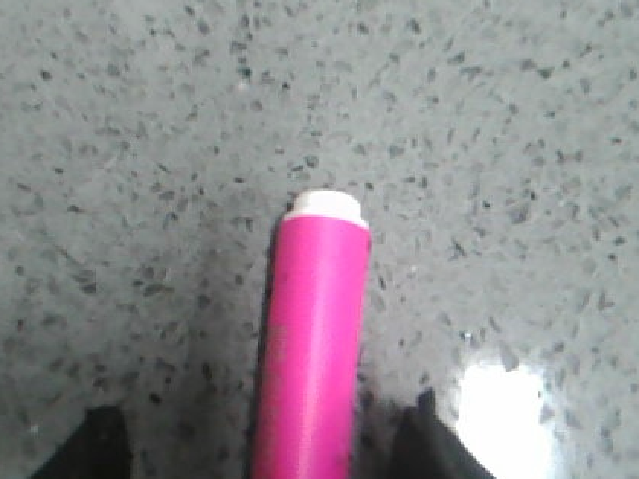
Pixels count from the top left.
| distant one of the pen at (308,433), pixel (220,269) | pixel (220,269) |
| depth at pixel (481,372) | 5.3 in |
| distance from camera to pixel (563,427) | 5.2 in |
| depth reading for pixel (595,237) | 5.6 in |
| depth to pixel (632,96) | 5.9 in |
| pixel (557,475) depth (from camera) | 5.1 in |
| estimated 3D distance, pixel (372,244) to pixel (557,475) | 2.0 in |
